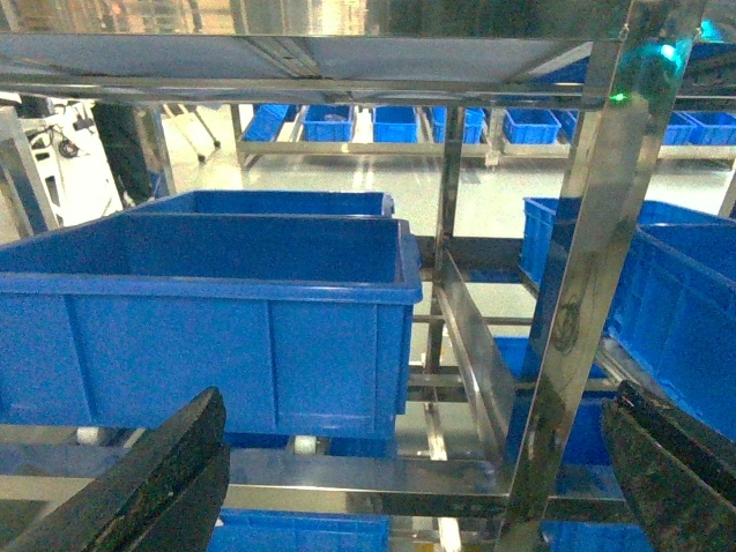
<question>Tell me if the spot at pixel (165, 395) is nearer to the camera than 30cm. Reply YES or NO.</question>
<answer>NO</answer>
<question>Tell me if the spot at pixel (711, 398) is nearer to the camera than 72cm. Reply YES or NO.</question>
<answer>YES</answer>
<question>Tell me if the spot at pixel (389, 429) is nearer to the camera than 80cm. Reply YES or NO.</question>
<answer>YES</answer>
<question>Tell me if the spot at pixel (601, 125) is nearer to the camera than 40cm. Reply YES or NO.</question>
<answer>YES</answer>
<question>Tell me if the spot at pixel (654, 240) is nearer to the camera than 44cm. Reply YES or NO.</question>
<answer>NO</answer>
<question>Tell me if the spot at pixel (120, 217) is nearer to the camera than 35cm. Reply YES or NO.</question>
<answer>NO</answer>
